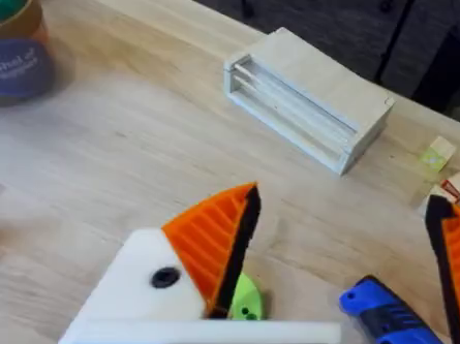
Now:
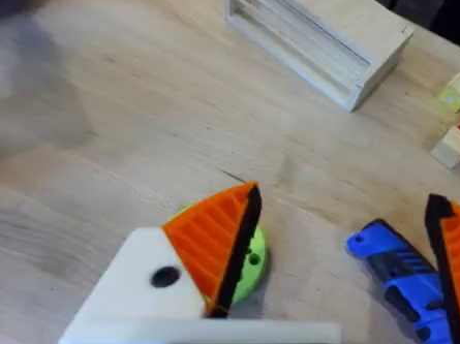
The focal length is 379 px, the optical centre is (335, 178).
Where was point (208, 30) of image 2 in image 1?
[210, 106]
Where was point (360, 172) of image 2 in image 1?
[350, 230]
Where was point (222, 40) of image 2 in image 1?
[222, 115]
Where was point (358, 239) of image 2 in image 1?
[350, 295]
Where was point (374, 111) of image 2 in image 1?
[362, 173]
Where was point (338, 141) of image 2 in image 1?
[329, 202]
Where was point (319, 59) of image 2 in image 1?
[311, 129]
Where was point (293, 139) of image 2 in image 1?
[287, 202]
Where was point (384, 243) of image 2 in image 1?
[375, 299]
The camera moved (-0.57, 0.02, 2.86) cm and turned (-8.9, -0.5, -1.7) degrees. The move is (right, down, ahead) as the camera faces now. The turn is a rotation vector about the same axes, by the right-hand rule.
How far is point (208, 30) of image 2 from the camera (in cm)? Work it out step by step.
Same point in image 1: (210, 106)
Lens distortion: small
Without the rotation = (210, 106) rotated by (8.9, 0.5, 1.7) degrees = (211, 39)
Shift in y = 39 - 30 = 9 px, too small to triangulate
Depth by eye: about 42.3 cm
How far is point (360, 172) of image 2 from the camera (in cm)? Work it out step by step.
Same point in image 1: (350, 230)
Lens distortion: small
Without the rotation = (350, 230) rotated by (8.9, 0.5, 1.7) degrees = (353, 171)
Shift in x = 353 - 360 = -7 px, too small to triangulate
Depth by eye: about 39.6 cm
